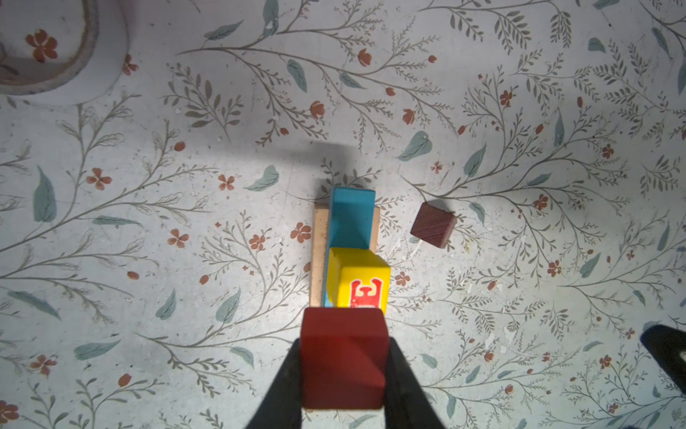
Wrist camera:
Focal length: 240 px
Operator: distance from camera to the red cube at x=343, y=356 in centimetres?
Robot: Roughly 8.1cm from the viewpoint.
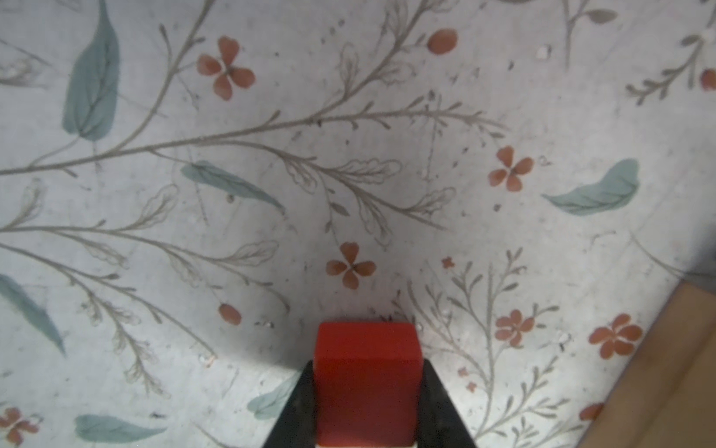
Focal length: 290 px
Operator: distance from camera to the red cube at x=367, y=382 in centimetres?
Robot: Roughly 8.4cm from the viewpoint.
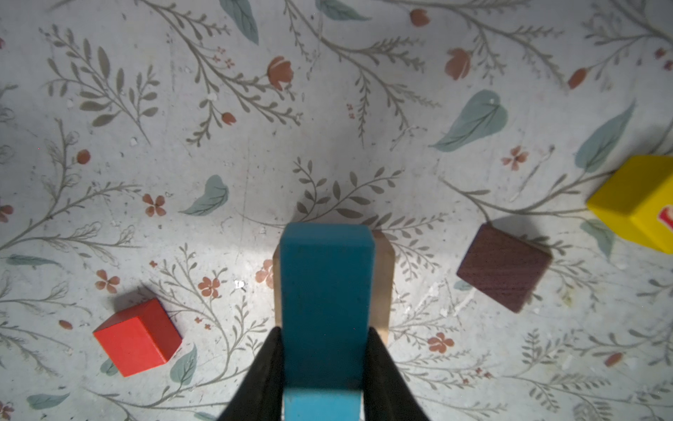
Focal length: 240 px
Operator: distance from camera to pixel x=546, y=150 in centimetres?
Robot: Roughly 11.6cm from the viewpoint.
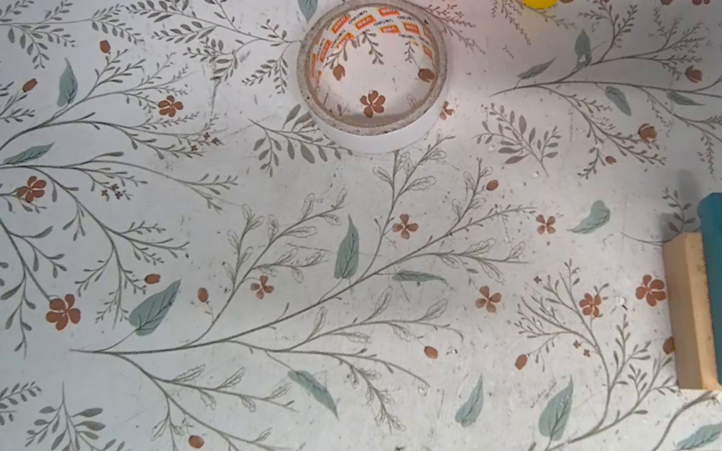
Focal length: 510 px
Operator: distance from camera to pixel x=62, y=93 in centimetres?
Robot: Roughly 35.8cm from the viewpoint.
